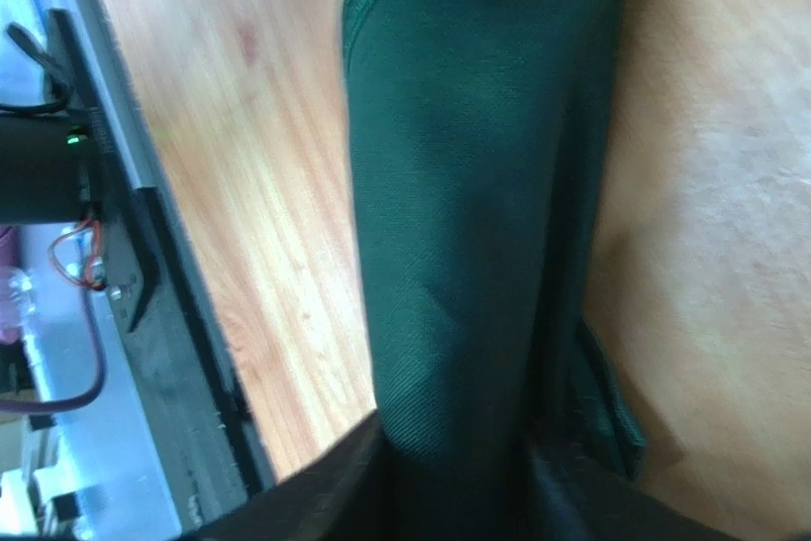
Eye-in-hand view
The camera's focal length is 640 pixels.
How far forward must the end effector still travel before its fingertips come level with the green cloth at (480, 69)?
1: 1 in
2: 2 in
1
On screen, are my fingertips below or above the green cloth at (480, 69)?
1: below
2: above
1
